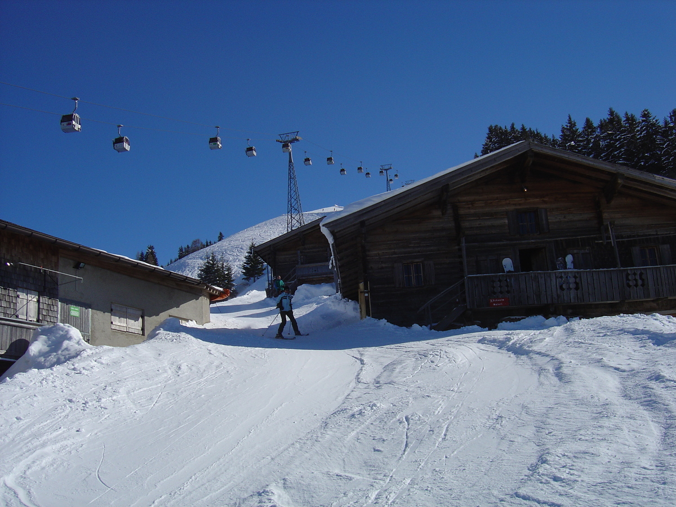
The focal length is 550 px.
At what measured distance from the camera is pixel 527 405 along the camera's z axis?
728 centimetres

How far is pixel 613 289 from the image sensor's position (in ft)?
59.0

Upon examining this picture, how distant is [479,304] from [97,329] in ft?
38.3

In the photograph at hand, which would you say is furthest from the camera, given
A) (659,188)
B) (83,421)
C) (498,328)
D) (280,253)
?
(280,253)

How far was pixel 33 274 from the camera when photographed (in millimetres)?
14367

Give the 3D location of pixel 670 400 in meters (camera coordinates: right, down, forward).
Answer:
(3.91, 1.74, 6.47)

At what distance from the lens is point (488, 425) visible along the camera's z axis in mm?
6750

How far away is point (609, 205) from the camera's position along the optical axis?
2020cm

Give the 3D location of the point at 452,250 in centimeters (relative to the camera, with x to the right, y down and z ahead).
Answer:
(412, -11, 1984)

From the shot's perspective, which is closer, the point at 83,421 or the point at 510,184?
the point at 83,421

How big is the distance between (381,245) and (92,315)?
9.74m

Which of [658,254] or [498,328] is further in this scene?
[658,254]

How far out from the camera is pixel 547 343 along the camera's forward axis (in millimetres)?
11305

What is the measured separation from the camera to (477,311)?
750 inches

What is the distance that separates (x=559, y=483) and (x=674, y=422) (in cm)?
190

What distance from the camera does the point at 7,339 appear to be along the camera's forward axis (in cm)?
1329

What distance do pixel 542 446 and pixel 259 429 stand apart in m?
3.66

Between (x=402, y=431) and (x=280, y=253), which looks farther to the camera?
(x=280, y=253)

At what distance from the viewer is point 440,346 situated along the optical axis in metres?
12.6

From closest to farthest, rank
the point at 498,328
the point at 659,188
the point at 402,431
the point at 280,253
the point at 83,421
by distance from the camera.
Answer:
the point at 402,431, the point at 83,421, the point at 498,328, the point at 659,188, the point at 280,253

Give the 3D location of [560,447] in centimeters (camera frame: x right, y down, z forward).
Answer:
(230, 200, 567)

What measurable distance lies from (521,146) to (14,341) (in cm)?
1644

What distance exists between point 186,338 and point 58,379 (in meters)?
4.92
